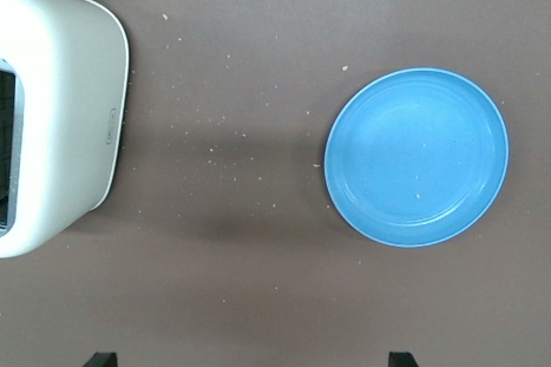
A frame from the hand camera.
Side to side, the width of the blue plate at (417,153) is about 199mm.
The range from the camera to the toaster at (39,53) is 333mm.
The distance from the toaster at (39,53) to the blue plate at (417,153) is 377mm.
